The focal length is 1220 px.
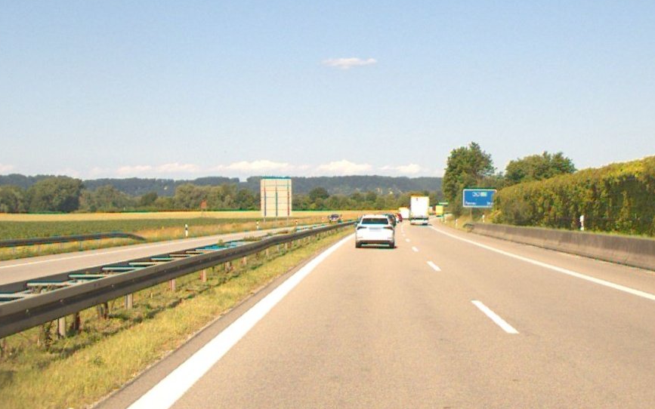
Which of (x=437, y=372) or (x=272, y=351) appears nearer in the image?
(x=437, y=372)

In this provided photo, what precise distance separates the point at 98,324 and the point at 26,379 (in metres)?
6.18

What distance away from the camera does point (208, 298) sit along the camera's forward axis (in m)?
21.4

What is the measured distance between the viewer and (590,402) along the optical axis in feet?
33.4

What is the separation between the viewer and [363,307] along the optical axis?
20.3 m

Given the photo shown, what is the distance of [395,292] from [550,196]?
46.1 m

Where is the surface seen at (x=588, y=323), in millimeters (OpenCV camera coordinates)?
(3796, 1651, 17509)

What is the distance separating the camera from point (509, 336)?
51.1 ft

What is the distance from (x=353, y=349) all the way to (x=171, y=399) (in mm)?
4098

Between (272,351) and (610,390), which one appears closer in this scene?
(610,390)

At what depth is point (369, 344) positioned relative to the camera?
14705 mm

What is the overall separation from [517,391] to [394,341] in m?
4.31

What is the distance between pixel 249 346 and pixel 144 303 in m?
6.02

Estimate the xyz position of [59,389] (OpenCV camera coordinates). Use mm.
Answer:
(-2249, 1484, 10398)

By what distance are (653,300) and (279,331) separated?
28.3 feet

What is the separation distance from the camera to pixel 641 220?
45.9 metres

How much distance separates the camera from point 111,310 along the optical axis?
16776 mm

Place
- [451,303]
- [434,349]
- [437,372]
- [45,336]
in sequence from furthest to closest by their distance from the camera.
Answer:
1. [451,303]
2. [434,349]
3. [45,336]
4. [437,372]

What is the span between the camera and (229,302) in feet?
67.1

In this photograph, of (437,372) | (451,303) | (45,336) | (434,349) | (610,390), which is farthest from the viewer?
(451,303)

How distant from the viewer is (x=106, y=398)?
412 inches

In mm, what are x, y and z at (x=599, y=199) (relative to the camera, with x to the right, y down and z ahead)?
(12168, -196, 53934)

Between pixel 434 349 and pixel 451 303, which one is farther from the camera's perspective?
pixel 451 303
